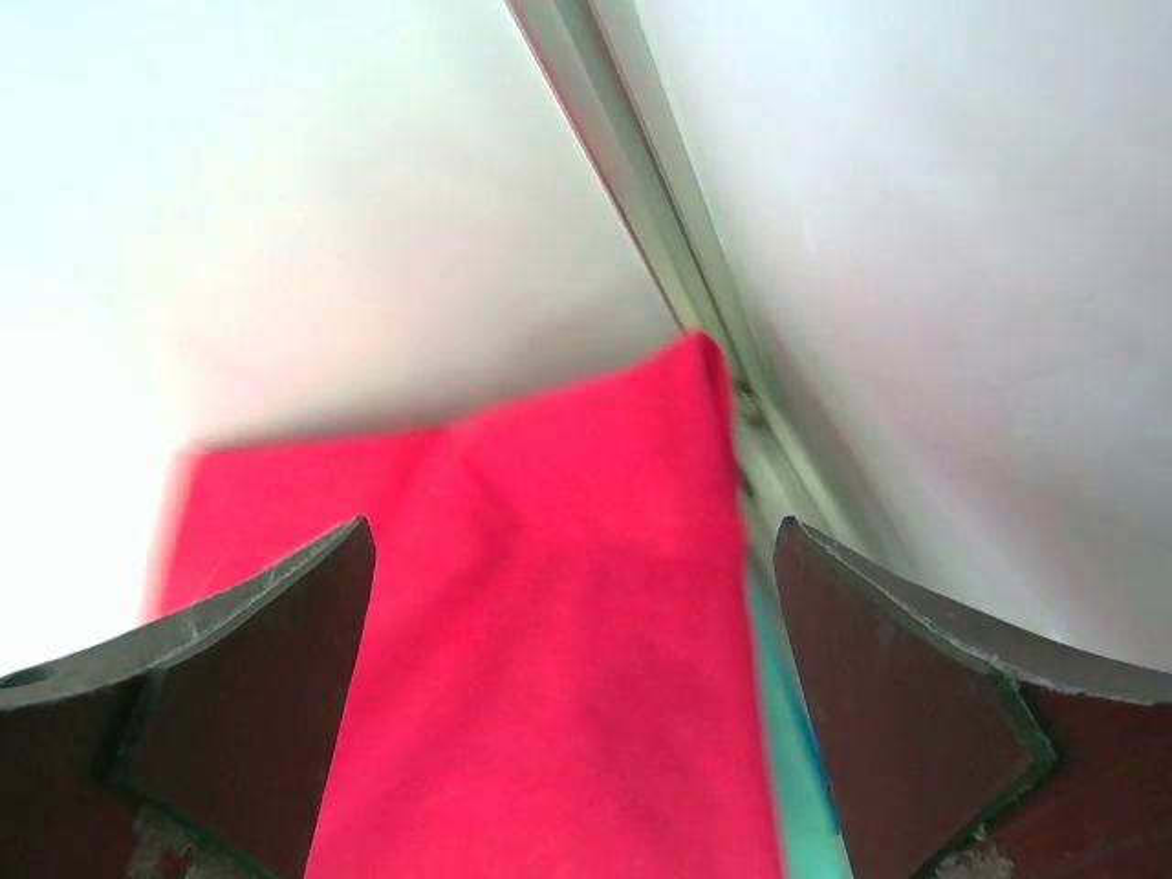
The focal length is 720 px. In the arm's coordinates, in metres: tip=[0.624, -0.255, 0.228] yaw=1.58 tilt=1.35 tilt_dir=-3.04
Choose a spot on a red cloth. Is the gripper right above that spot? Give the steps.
Red cloth: at (552, 718)
Going straight down, the gripper lands at: (688, 638)
Error right in the picture ~ -0.049 m
Error up in the picture ~ -0.024 m
Picture right, in the arm's axes = (cos(yaw), sin(yaw)) = (cos(1.58), sin(1.58)) = (-0.009, 1.000)
Picture up, in the arm's axes = (-sin(yaw), cos(yaw)) = (-1.000, -0.009)
Move = error right * picture right + error up * picture up = -0.049 * (-0.009, 1.000) + (-0.024) * (-1.000, -0.009) = (0.024, -0.049) m
Goal = tip + move = (0.624, -0.255) + (0.024, -0.049) = (0.648, -0.304) m
Distance to move = sqrt(0.024**2 + (-0.049)**2) = 0.055 m
Lined up (within 0.02 m)? 0.055 >= 0.02, so no
